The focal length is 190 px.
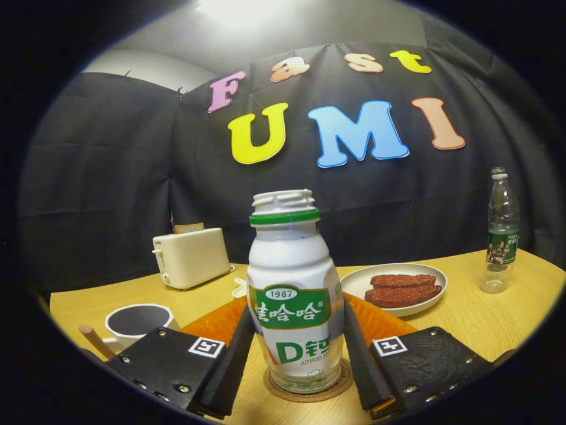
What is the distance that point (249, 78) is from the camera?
0.763 meters

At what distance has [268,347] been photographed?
3.55 inches

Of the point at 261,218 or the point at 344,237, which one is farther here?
the point at 344,237

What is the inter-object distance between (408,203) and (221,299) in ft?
2.024

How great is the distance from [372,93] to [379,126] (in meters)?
0.179

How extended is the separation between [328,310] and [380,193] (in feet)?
1.901

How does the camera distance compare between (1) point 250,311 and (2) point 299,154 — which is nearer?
(1) point 250,311

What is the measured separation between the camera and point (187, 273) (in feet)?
1.418

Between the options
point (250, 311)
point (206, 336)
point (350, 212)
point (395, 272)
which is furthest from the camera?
point (350, 212)

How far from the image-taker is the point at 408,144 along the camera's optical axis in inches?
20.46

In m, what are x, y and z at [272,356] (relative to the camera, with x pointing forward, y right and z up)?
(0.090, -0.010, -0.104)

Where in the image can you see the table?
[479,313]

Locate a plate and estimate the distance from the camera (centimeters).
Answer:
[431,301], 18.1 centimeters

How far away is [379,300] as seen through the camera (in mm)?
239

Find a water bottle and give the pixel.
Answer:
[502, 233]

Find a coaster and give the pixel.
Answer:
(309, 396)

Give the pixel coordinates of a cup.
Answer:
[137, 323]

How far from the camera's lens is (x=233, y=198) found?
2.581 ft

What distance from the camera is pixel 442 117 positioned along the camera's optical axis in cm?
45.1

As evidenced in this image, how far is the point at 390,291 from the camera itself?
260 mm

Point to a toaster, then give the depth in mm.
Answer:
(191, 257), 457 mm

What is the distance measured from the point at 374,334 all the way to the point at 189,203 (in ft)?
3.237

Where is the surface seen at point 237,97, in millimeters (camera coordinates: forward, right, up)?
(785, -239, 659)
